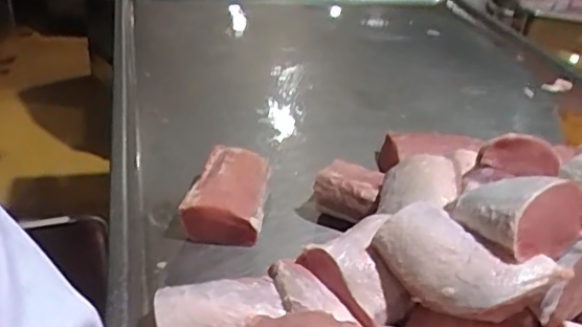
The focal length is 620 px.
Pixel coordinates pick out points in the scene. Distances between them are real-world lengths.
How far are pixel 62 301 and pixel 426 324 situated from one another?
19.18 inches

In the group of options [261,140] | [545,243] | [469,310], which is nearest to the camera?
[469,310]

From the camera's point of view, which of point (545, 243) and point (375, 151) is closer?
point (545, 243)

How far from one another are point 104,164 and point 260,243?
2.08m

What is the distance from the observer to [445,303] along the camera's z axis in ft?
2.21

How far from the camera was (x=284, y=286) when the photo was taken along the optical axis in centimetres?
73.7

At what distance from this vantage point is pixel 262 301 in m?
0.72

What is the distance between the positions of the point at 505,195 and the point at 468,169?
30.0 centimetres

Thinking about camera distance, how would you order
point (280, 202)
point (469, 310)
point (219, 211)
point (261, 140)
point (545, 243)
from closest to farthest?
1. point (469, 310)
2. point (545, 243)
3. point (219, 211)
4. point (280, 202)
5. point (261, 140)

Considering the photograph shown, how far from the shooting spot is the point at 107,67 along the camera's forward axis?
7.895 ft

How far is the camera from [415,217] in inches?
29.17

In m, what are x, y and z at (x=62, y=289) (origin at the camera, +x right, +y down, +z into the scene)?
(-0.124, 0.068, 0.335)

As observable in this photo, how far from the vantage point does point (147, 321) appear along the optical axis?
2.551 feet

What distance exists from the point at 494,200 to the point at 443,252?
0.11 meters

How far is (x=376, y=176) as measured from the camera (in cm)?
102.7

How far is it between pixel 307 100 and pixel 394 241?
2.775ft

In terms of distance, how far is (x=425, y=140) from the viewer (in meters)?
1.23

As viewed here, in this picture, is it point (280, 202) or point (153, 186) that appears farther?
point (153, 186)

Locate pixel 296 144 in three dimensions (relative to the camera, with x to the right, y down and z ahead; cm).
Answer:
(1.1, -3.7, 117.7)

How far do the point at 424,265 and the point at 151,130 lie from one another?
2.280 feet

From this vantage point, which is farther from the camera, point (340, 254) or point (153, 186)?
point (153, 186)

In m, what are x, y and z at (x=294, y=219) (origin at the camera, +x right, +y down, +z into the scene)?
(0.006, 0.089, 0.977)

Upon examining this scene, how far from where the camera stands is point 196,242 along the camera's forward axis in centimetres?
90.6
